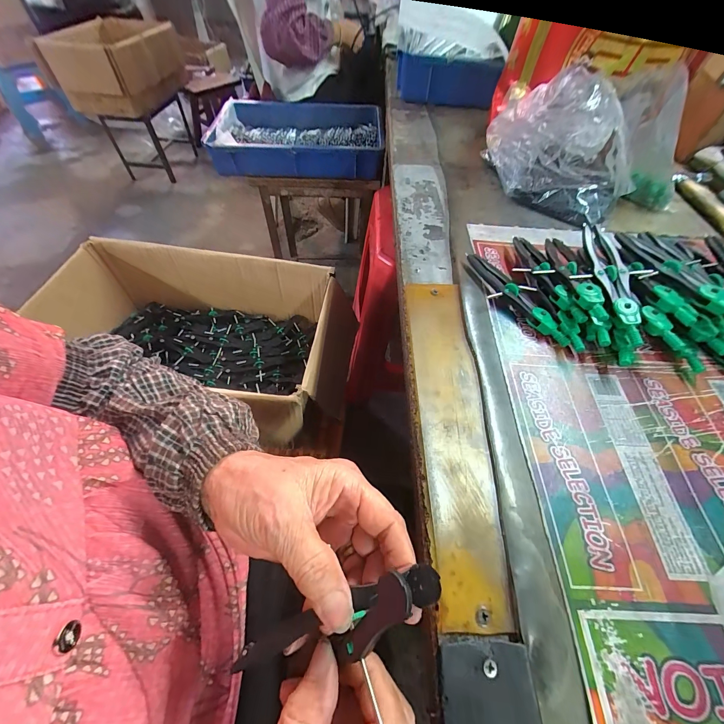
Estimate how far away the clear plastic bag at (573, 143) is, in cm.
41.8
